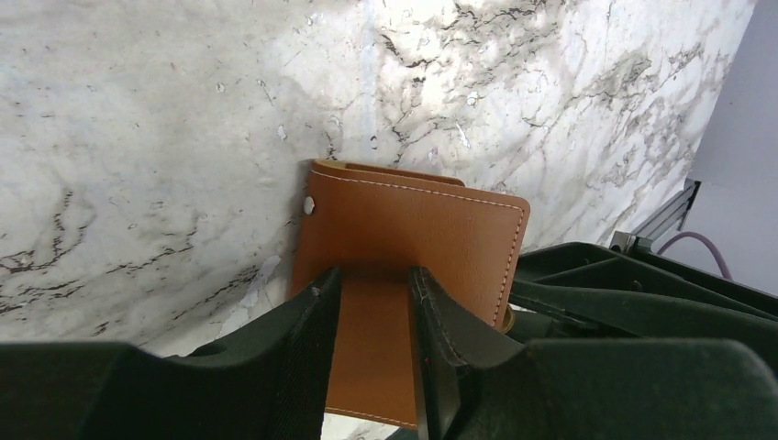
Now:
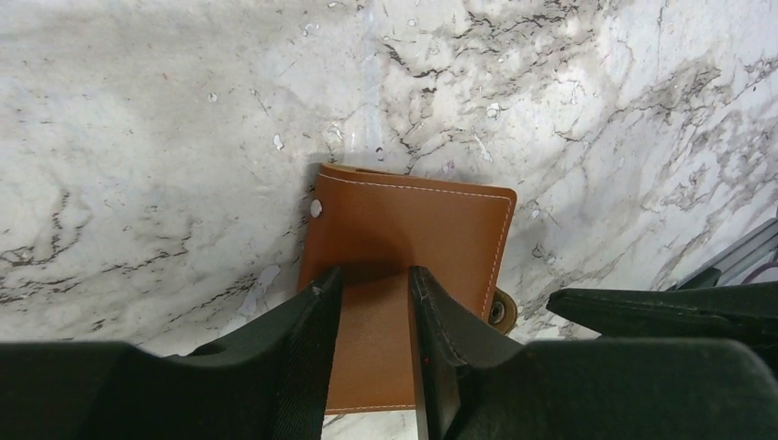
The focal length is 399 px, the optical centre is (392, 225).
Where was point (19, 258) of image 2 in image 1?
[18, 263]
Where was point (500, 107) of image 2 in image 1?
[478, 96]
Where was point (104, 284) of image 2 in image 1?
[107, 286]
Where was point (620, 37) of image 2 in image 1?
[577, 30]
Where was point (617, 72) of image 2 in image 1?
[574, 63]
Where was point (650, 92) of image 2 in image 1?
[598, 80]
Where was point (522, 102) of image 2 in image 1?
[496, 90]
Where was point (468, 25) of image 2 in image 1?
[455, 16]
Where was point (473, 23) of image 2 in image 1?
[459, 15]
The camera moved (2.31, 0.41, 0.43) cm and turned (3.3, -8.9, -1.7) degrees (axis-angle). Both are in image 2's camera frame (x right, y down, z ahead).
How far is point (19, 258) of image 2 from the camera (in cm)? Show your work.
In image 1: (18, 263)
Lens distortion: small
Without the rotation = (18, 263) rotated by (-3.3, 8.9, 1.7) degrees = (118, 271)
Shift in x = 118 - 19 = 99 px
Pixels from centre = 118 - 392 = -274 px
Depth = (focal length · move right - pixels from centre · move ahead) / shift = (399 · 2.31 - (-274) · 0.43) / 99 = (921.69 - (-117.82)) / 99 = 1039.51 / 99 = 10.5 cm
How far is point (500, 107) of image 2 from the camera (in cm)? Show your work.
In image 1: (478, 96)
Lens distortion: small
Without the rotation = (478, 96) rotated by (-3.3, 8.9, 1.7) degrees = (547, 119)
Shift in x = 547 - 500 = 47 px
Pixels from centre = 547 - 392 = 155 px
Depth = (focal length · move right - pixels from centre · move ahead) / shift = (399 · 2.31 - 155 · 0.43) / 47 = (921.69 - 66.65) / 47 = 855.04 / 47 = 18.2 cm
